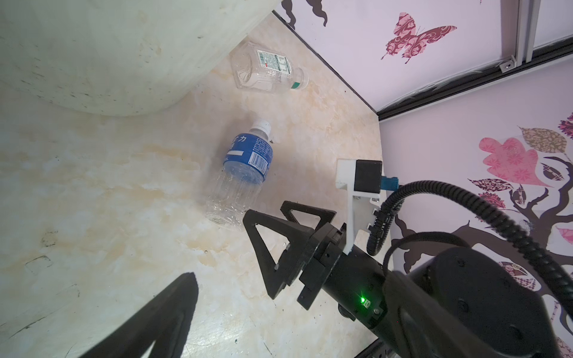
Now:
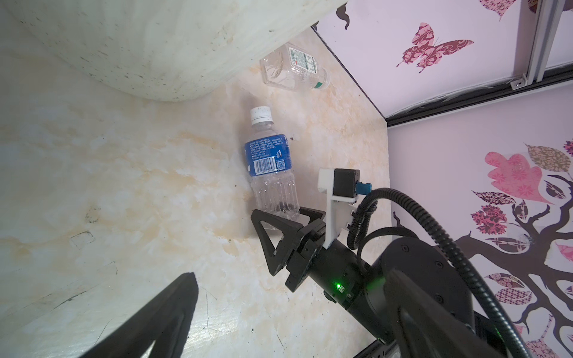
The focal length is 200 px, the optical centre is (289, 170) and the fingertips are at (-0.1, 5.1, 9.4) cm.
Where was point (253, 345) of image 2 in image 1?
[237, 356]
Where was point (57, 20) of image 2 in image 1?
out of view
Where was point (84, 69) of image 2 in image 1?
[30, 92]
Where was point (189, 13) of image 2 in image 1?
[101, 28]
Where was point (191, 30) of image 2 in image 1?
[112, 44]
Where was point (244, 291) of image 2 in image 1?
[225, 302]
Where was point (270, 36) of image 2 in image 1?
[202, 42]
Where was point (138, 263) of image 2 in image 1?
[103, 283]
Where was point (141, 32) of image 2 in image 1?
[63, 51]
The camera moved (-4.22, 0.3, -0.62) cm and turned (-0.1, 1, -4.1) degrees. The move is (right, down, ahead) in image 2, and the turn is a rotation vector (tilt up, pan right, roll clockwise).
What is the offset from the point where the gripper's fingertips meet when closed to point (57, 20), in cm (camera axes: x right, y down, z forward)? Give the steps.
Same point in image 1: out of view, so can't triangulate
Estimated depth ≈ 13.6 cm
Right of the camera ≈ -15.9 cm
Down from the camera ≈ -9.6 cm
From the fingertips = (right, down, depth) - fingertips = (-15.9, -9.6, 13.6) - (-0.1, 5.1, 9.4) = (-15.8, -14.7, 4.2) cm
If I closed now, would that point be between the fingertips? no
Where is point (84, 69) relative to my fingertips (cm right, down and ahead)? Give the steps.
Same point in image 1: (30, 92)
Lens distortion: small
Without the rotation = (30, 92) rotated by (0.1, -1, 4.1) degrees = (27, 71)
Parallax in x = 27 - 84 = -57 px
Pixels from centre = 27 - 289 = -262 px
Depth = (focal length · move right - pixels from centre · move ahead) / parallax = (200 · (-4.22) - (-262) · (-0.62)) / (-57) = (-844 - 162.44) / (-57) = -1006.44 / (-57) = 17.7 cm
Right of the camera ≈ -18.3 cm
Down from the camera ≈ -8.3 cm
From the fingertips = (right, down, depth) - fingertips = (-18.3, -8.3, 17.7) - (-0.1, 5.1, 9.4) = (-18.2, -13.4, 8.3) cm
If I closed now, would that point be between the fingertips? no
